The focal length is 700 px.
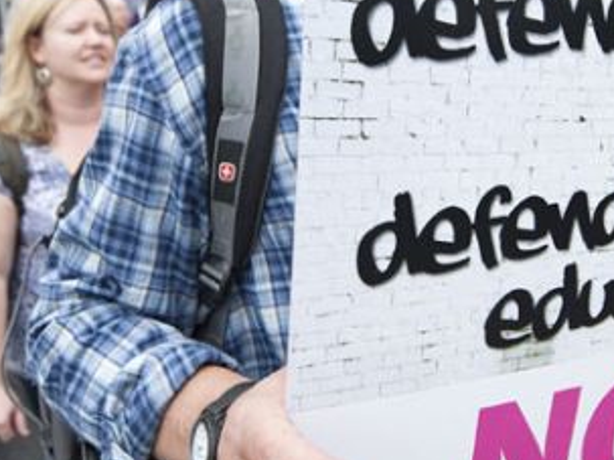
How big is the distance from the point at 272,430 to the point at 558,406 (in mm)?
357

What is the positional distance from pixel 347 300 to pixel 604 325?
1.12 ft

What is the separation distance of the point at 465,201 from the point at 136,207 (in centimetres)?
42

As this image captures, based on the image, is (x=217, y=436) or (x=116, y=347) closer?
(x=217, y=436)

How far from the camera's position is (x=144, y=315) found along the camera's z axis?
0.91m

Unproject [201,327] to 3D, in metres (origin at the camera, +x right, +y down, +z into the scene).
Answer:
(-0.14, 0.12, 0.95)

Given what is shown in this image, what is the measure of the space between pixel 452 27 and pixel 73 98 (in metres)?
1.80

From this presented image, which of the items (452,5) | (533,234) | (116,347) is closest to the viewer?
(452,5)

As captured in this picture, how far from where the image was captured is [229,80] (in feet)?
2.72

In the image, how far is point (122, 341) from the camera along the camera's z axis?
2.81 feet

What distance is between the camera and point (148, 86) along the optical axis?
34.0 inches

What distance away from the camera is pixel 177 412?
79cm

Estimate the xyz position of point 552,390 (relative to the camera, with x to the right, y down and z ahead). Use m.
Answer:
(0.26, 0.17, 0.80)

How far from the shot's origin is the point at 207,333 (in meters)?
0.94

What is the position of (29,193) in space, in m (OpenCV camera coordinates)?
(-0.81, -0.11, 2.03)

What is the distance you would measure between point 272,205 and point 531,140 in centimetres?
33

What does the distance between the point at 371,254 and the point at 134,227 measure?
1.23 feet

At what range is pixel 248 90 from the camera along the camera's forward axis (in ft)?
2.70

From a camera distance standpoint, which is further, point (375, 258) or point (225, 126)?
point (225, 126)

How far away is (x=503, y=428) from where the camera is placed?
78 cm

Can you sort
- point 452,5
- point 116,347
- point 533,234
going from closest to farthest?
point 452,5 → point 533,234 → point 116,347

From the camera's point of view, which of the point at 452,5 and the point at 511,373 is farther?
the point at 511,373

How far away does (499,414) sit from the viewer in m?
0.77
